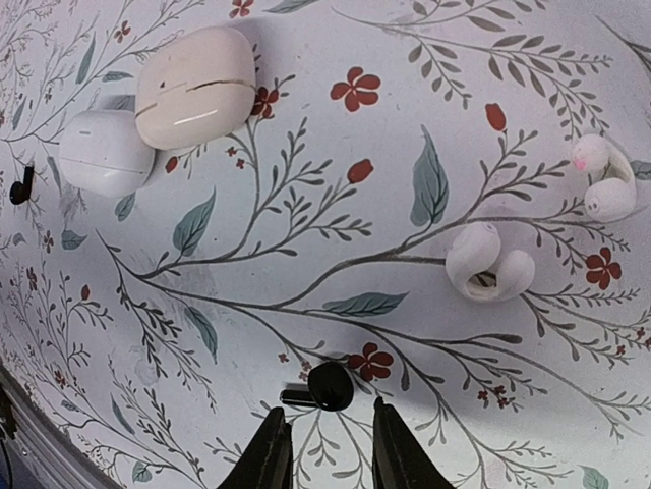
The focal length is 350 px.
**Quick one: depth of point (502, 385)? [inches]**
The range from the camera to point (502, 385) is 4.1 in.

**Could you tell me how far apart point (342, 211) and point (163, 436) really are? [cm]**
The vector from point (342, 211) to point (163, 436) has a length of 15.7 cm.

